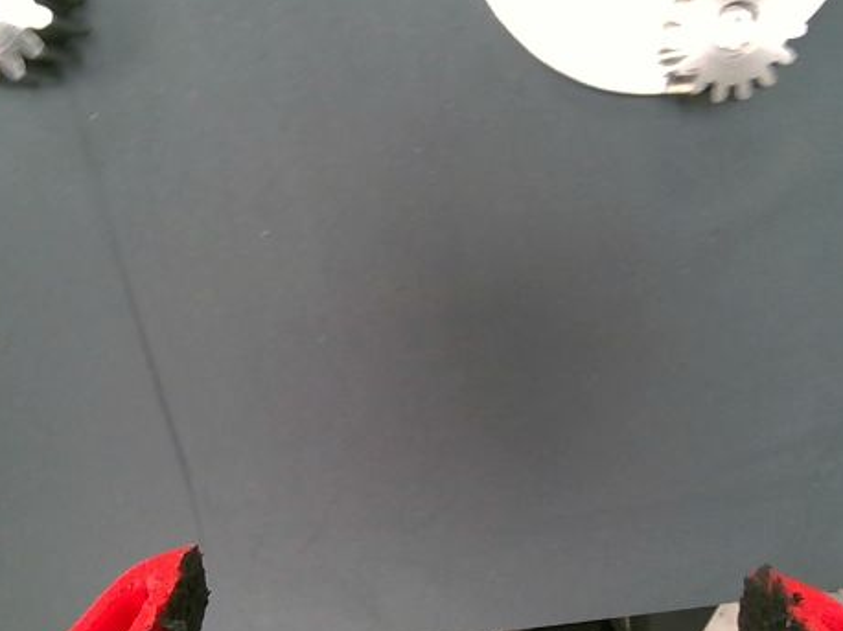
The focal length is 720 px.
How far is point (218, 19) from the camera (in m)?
0.248
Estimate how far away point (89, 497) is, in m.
0.324
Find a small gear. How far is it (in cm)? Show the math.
Location: (729, 30)
Edge pixels: (665, 34), (803, 34)
Size in pixels = 803 - 665 = 138 px
Real size ≈ 4.7 cm
Depth = focal length × real size / size in pixels = 720 × 4.7 / 138 = 24.5 cm
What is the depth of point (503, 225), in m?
0.277
